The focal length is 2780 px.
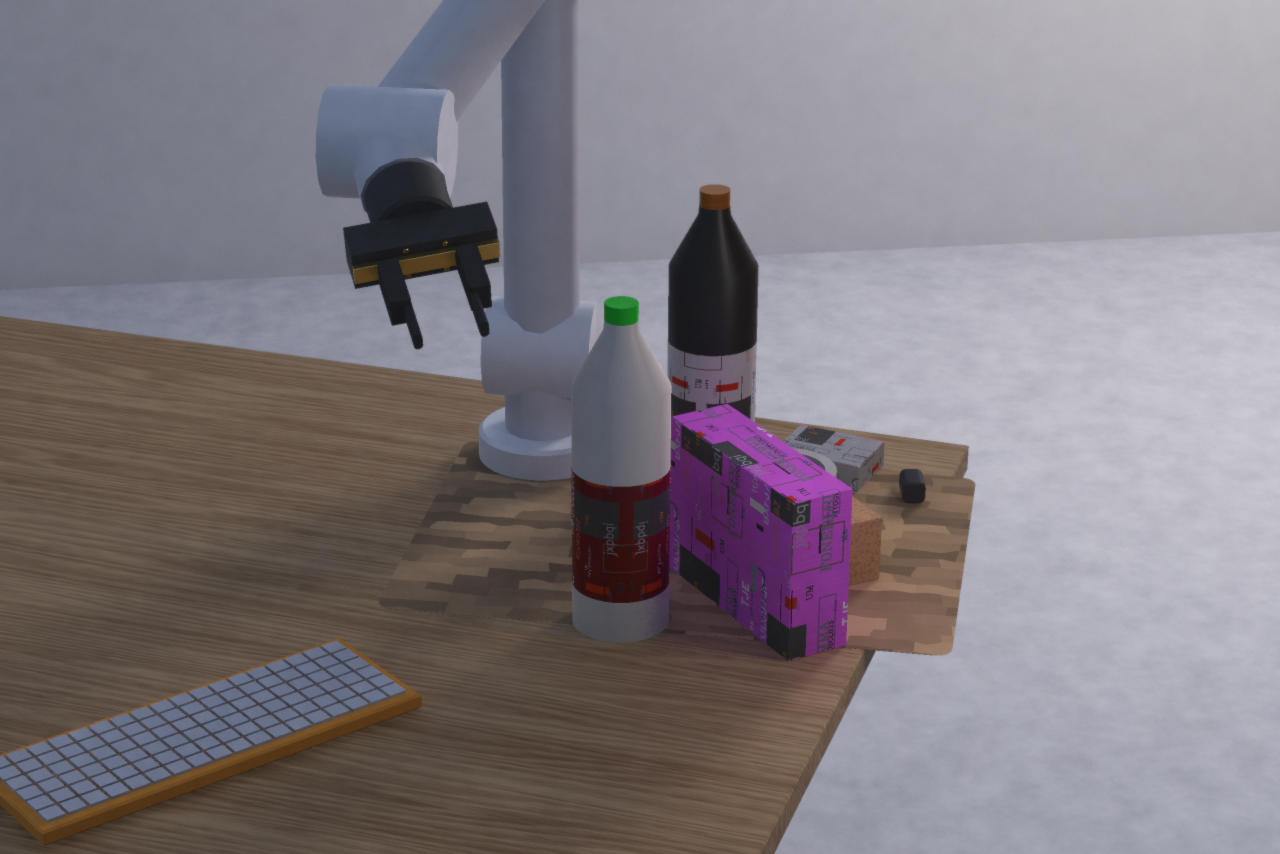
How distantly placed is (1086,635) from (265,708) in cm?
185.2

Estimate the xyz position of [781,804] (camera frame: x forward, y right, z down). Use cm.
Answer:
(225.1, 11.5, 30.6)

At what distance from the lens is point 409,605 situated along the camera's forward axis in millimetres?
2560

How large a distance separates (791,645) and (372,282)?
0.489m

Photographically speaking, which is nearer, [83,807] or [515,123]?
[83,807]

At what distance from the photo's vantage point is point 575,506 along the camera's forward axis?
247.1cm

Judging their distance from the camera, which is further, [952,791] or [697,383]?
[952,791]

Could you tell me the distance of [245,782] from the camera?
2.278 m

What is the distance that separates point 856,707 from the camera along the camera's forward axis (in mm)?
3755

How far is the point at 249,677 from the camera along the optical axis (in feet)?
7.880

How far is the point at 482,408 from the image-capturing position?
2969 millimetres

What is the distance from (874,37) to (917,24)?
0.084 meters

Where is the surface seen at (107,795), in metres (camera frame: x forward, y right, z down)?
(2.231, -0.427, 0.296)

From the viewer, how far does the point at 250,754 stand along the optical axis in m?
2.291

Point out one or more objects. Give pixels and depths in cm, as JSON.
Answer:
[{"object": "bottle", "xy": [713, 312], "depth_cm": 268.4}, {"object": "box", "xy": [760, 531], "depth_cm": 246.3}]

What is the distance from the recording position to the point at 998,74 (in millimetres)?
5242

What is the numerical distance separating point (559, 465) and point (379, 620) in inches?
13.11
